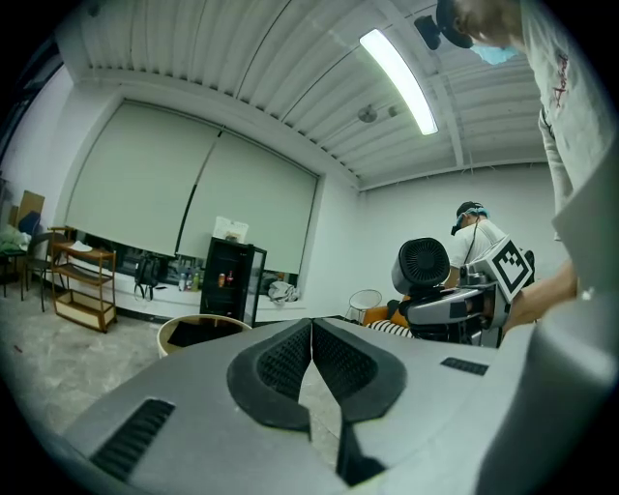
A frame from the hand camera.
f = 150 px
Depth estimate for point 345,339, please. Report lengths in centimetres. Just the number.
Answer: 6.8
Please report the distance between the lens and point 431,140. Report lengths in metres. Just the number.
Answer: 1.494
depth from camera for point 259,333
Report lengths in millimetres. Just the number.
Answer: 83
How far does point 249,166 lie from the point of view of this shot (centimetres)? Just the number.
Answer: 185.8
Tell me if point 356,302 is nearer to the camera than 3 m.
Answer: Yes
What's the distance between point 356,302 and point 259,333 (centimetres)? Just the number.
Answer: 275.1
